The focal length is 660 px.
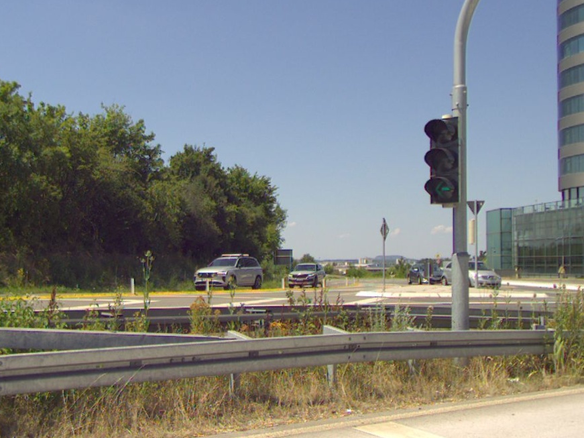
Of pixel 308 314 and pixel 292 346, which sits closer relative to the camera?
pixel 292 346

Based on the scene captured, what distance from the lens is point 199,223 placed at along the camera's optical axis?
153 feet

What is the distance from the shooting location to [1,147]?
2682 cm

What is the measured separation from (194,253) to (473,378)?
43.1 m

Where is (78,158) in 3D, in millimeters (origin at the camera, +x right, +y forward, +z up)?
(-11374, 34040, 3147)

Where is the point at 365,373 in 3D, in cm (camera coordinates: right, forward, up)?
(79, 763, -167)

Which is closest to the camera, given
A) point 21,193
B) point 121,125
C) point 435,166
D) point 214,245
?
point 435,166

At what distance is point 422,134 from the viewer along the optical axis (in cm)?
945

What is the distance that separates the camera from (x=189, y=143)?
179 feet

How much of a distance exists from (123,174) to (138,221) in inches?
125

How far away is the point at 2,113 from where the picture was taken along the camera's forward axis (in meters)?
28.1

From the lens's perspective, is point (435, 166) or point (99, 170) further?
point (99, 170)

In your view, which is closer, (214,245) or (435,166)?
(435,166)

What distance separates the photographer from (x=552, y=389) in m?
8.10

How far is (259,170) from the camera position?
66.2 m

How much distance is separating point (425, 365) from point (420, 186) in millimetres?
2264

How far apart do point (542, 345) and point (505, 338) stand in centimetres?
79

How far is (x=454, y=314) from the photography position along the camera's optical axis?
9.48 meters

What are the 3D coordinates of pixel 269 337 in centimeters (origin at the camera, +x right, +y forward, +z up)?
(-23, 655, -113)

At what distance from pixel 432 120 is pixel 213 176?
43189 millimetres

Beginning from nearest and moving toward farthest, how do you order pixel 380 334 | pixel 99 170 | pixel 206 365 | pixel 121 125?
1. pixel 206 365
2. pixel 380 334
3. pixel 99 170
4. pixel 121 125

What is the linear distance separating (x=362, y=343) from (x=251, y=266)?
27.3 m

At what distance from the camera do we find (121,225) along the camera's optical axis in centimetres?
3881
